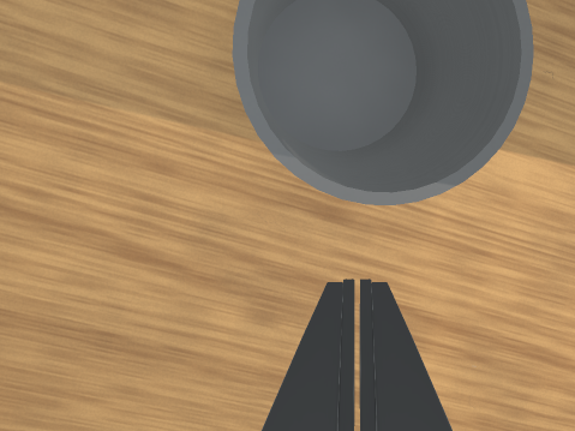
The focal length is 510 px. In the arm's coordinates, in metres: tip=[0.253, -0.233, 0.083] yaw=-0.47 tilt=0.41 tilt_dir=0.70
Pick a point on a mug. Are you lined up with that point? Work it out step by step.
Mug: at (370, 37)
Where the gripper would land: (305, 183)
Error right in the picture ≈ 0.025 m
Error up in the picture ≈ 0.057 m
Picture right, in the arm's axes = (cos(yaw), sin(yaw)) = (cos(-0.47), sin(-0.47)) = (0.892, -0.453)
Picture up, in the arm's axes = (-sin(yaw), cos(yaw)) = (0.453, 0.892)
Move = error right × picture right + error up × picture up = 0.025 × (0.892, -0.453) + 0.057 × (0.453, 0.892) = (0.048, 0.040) m
Target = tip + move = (0.253, -0.233) + (0.048, 0.040) = (0.301, -0.193) m
Length of the move = √(0.048² + 0.040²) = 0.062 m
Lined up (within 0.02 m)? 0.062 ≥ 0.02, so no
